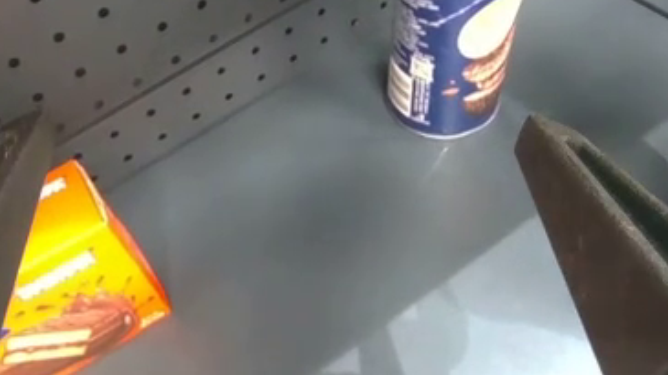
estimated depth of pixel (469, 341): 298 mm.
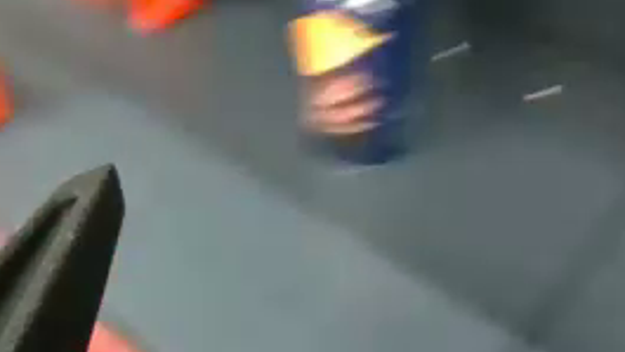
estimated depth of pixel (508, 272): 403 mm.
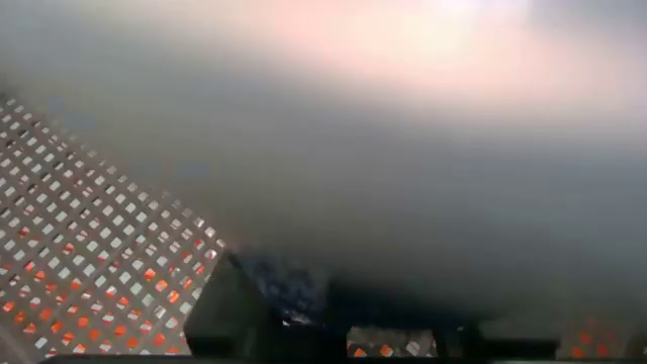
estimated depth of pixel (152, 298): 203 mm.
